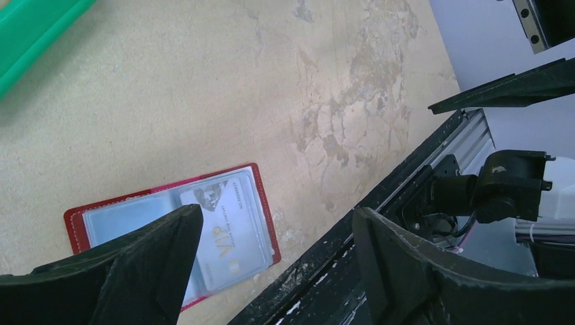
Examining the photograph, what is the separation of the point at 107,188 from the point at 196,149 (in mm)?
76

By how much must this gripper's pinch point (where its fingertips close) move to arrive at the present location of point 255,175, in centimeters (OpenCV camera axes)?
(-2.8, -1.4, 14.1)

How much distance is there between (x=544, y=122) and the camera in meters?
0.57

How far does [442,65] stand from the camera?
0.57 m

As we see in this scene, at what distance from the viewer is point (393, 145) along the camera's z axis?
444 millimetres

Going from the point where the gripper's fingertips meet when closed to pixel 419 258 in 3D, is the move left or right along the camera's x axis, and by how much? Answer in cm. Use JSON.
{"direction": "right", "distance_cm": 4.3}

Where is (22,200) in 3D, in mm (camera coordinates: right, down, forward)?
(-179, 24, 191)

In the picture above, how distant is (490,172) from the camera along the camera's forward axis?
0.38 meters

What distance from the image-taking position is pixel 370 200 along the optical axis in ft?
1.30

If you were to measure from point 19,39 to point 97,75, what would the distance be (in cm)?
5.6

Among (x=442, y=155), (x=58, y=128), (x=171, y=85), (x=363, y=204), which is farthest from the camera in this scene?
(x=442, y=155)

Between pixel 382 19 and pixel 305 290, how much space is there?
1.384ft

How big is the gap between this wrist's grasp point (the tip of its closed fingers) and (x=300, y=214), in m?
0.18

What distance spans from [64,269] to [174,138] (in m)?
0.20

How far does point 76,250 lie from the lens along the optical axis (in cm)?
20.0

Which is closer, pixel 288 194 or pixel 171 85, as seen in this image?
pixel 171 85

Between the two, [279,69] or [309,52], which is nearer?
[279,69]

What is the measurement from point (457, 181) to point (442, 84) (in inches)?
9.09

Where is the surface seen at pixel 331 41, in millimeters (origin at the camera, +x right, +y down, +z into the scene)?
(52, -165, 388)

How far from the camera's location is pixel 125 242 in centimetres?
9.3

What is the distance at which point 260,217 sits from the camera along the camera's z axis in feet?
0.92

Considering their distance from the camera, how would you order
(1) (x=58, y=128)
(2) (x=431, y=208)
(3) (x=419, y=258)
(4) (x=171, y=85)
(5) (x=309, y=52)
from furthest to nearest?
(2) (x=431, y=208) → (5) (x=309, y=52) → (4) (x=171, y=85) → (1) (x=58, y=128) → (3) (x=419, y=258)

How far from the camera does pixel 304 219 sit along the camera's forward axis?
0.33 meters

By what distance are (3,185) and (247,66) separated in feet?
0.72

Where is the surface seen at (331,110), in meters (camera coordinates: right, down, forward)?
(0.051, -0.070, 0.373)

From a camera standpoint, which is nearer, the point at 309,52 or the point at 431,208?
the point at 309,52

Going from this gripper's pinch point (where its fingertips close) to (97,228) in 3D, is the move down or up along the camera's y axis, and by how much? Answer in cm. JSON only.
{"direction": "down", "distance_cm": 2.1}
